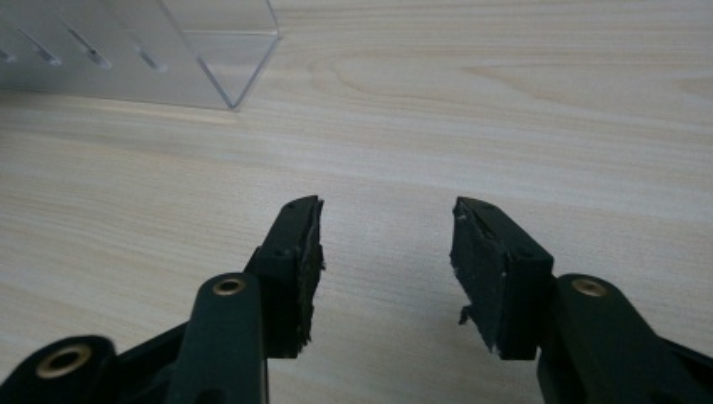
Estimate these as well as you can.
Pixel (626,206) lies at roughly 0.14 metres from the camera.
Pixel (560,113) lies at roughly 0.16 metres from the camera.
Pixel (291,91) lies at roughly 0.21 metres from the camera.
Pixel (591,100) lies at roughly 0.16 metres from the camera.
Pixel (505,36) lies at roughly 0.20 metres from the camera.
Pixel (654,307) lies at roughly 0.12 metres from the camera.
